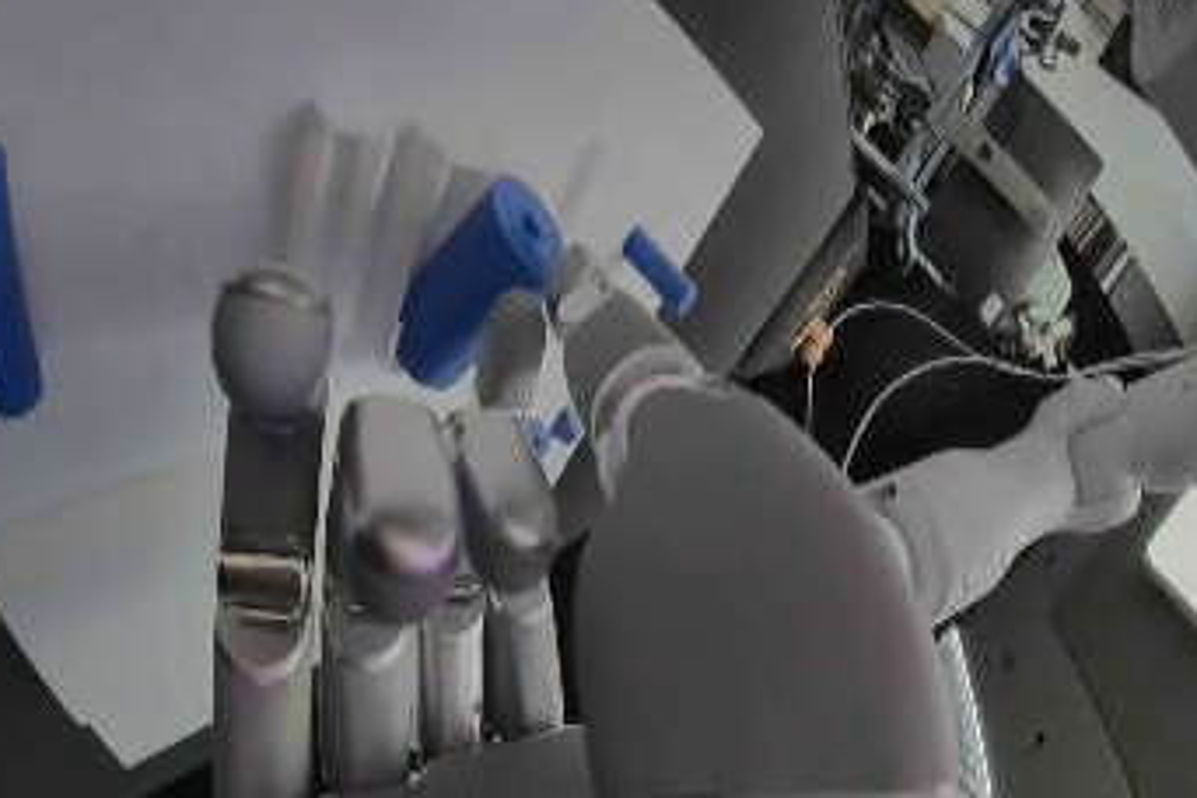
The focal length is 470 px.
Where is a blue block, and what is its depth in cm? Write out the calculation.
Pixel: (481, 285)
Edge pixels: (405, 365), (548, 207)
Size in pixels = sqrt((548 - 405)^2 + (365 - 207)^2) = 213 px
Real size: about 6.3 cm
Depth = focal length * real size / size in pixels = 470 * 6.3 / 213 = 13.9 cm
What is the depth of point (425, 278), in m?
0.141
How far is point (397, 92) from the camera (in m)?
0.110
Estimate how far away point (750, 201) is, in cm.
33.0
